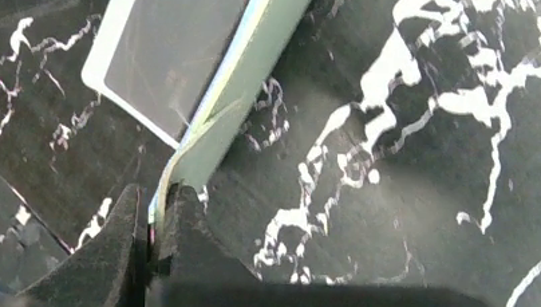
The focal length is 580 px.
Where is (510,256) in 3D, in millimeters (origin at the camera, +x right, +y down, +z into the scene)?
(87, 38, 229)

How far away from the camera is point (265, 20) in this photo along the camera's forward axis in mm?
207

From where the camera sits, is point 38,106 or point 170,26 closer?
point 170,26

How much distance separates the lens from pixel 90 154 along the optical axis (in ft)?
0.95

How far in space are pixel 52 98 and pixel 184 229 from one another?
21.5 cm

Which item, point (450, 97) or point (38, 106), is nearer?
point (450, 97)

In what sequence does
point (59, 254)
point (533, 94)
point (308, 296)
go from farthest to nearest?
point (59, 254) > point (533, 94) > point (308, 296)

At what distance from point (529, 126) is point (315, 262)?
10.0 centimetres

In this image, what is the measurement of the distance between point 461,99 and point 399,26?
0.115 feet

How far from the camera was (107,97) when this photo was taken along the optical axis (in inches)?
10.97

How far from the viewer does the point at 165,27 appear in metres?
0.24

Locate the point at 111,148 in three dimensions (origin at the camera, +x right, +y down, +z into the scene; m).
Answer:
(-0.080, -0.003, 0.284)

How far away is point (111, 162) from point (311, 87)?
111 millimetres

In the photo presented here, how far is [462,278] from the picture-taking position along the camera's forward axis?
0.776 ft

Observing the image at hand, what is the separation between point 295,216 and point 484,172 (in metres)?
0.08

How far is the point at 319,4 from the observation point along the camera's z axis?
0.23 meters

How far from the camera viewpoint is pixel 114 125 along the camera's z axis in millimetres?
281

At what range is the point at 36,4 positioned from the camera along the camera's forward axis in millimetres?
214

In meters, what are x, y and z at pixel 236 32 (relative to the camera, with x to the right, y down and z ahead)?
(-0.014, -0.048, 0.229)

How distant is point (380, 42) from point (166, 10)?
8.7 centimetres

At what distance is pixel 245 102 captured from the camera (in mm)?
242

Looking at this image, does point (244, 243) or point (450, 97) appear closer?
point (450, 97)

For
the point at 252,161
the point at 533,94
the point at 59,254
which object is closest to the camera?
the point at 533,94
